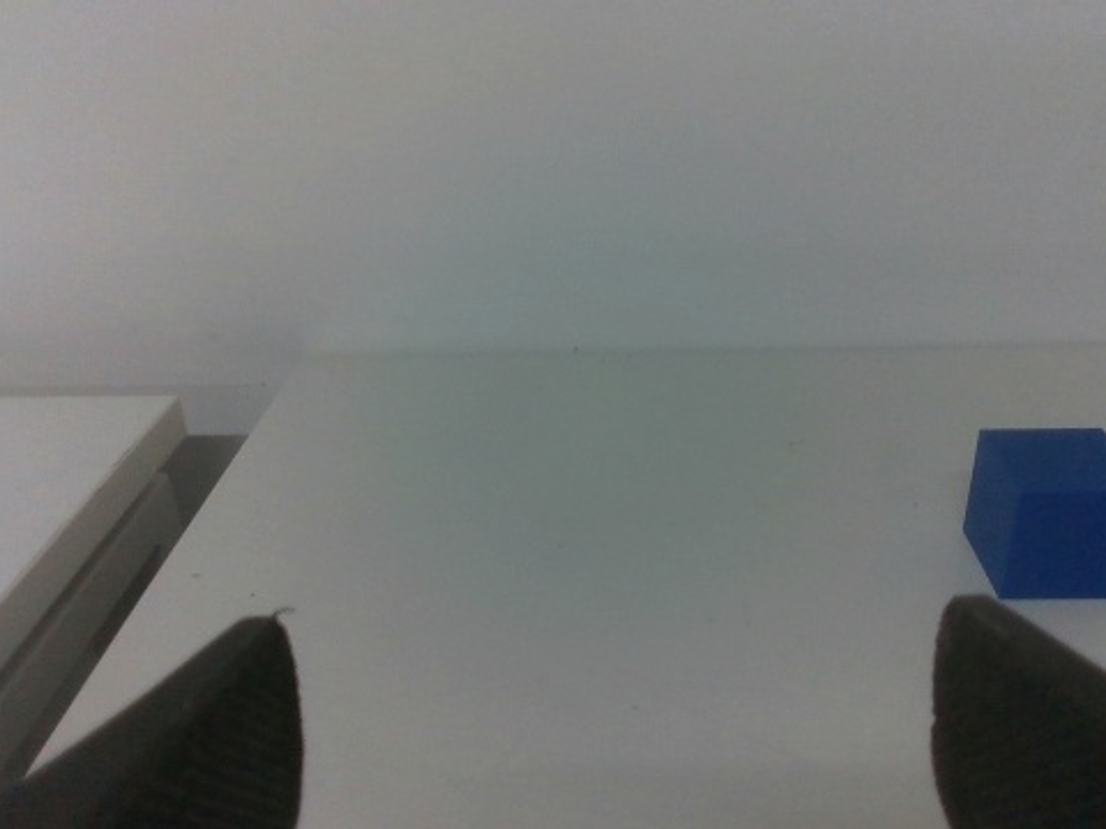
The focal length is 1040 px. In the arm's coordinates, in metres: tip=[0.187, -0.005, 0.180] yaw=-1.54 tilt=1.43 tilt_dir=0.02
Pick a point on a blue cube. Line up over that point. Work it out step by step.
Blue cube: pixel (1061, 493)
Going straight down, the gripper lands: below the image
Error right in the image ≈ 0.176 m
Error up in the image ≈ 0.236 m
Image right, in the arm's axes = (cos(yaw), sin(yaw)) = (cos(-1.54), sin(-1.54)) = (0.031, -1.000)
Image up, in the arm's axes = (-sin(yaw), cos(yaw)) = (1.000, 0.031)
Move = error right * image right + error up * image up = 0.176 * (0.031, -1.000) + 0.236 * (1.000, 0.031) = (0.241, -0.169) m
Goal = tip + move = (0.187, -0.005) + (0.241, -0.169) = (0.428, -0.174) m
Distance to move = sqrt(0.241^2 + (-0.169)^2) = 0.294 m
Lined up to begin with (within 0.02 m)? 0.294 >= 0.02, so no
